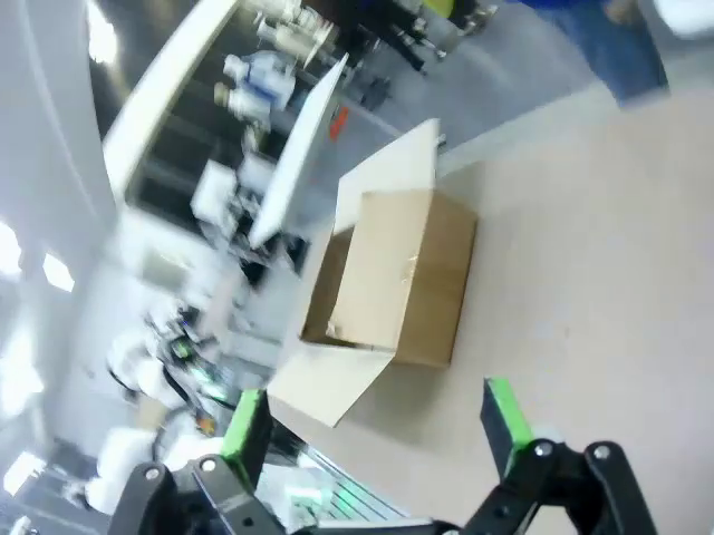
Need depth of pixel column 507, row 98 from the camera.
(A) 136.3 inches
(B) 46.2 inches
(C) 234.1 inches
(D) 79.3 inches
(D) 79.3 inches
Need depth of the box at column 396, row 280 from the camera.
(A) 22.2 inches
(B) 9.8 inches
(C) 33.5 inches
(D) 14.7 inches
(A) 22.2 inches
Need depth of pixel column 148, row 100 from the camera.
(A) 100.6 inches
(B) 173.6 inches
(B) 173.6 inches
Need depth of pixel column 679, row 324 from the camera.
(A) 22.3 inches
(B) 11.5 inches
(B) 11.5 inches
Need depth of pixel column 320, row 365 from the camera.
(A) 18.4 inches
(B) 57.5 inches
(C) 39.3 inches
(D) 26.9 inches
(D) 26.9 inches
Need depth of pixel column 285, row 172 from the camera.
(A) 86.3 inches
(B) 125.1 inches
(A) 86.3 inches
